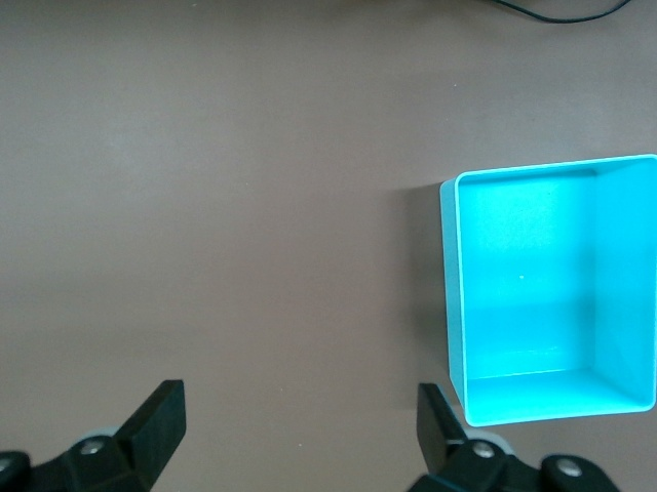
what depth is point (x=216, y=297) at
Looks like 22.8 inches.
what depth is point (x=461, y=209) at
Looks like 22.1 inches.
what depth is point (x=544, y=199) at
Looks like 22.0 inches.
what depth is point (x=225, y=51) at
Looks like 21.0 inches.
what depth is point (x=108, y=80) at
Looks like 21.2 inches.
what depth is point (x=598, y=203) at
Looks like 22.0 inches.
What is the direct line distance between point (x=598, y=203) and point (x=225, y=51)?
Just about 22.1 inches.
